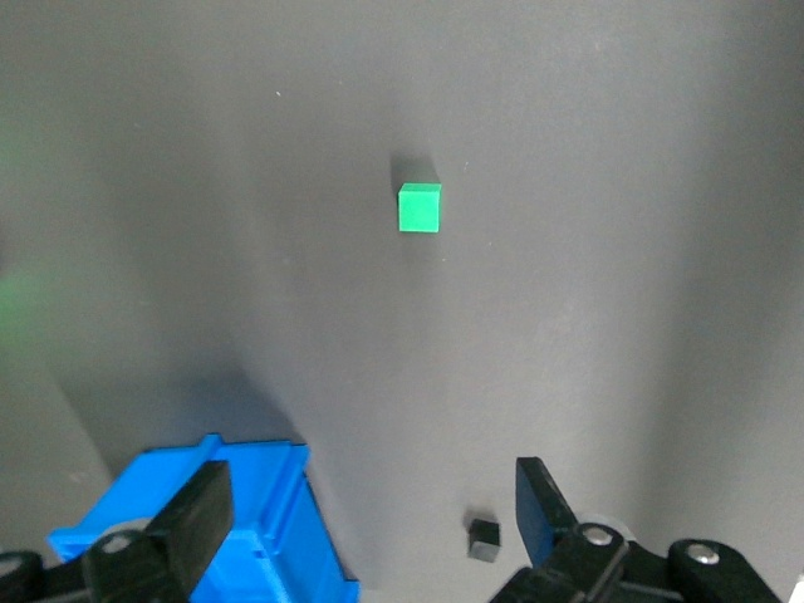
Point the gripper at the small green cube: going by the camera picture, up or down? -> Up
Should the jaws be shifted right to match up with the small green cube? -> Yep
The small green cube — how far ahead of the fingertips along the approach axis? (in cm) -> 28.4 cm
